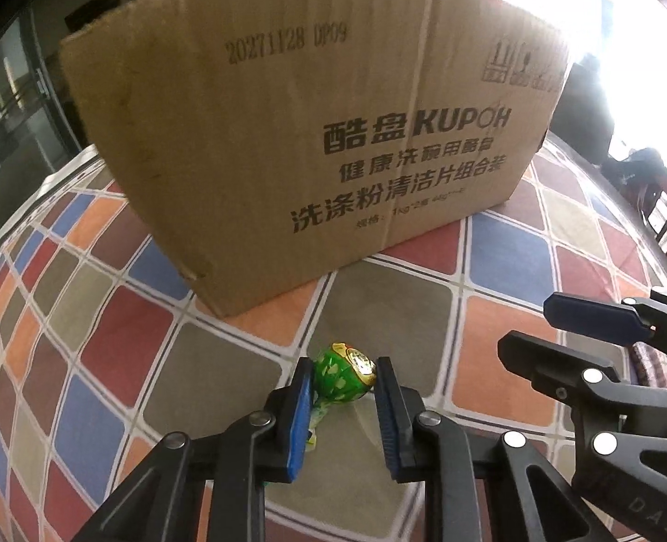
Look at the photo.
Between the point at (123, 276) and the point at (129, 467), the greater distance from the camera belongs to the point at (123, 276).
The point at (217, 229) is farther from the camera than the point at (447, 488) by 5 cm.
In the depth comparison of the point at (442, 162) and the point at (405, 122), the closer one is the point at (405, 122).
